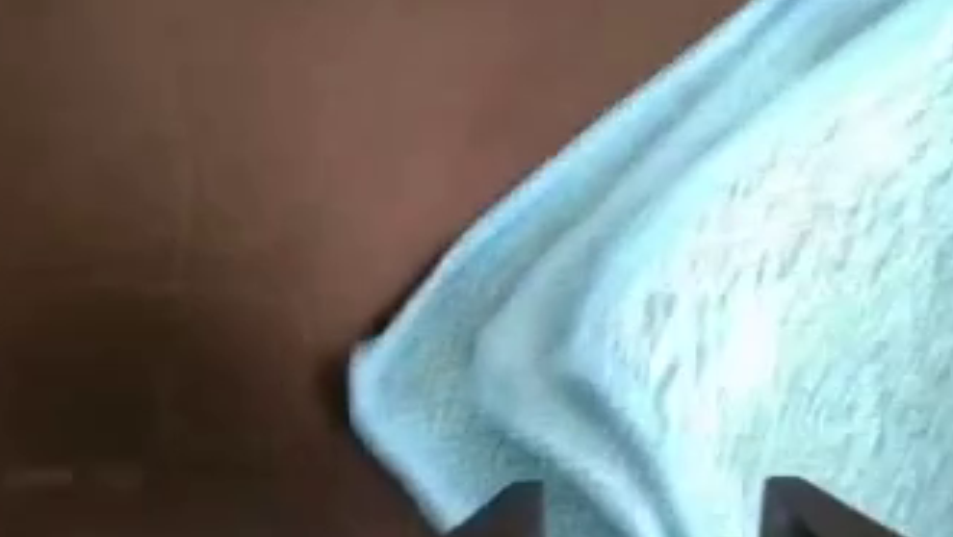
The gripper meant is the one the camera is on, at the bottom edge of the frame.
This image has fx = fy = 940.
1. move needed by the fingertips to reach the blue towel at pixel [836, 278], gripper frame
A) 0.035m right; 0.013m up; 0.055m forward
B) 0.035m left; 0.013m up; 0.055m forward
A
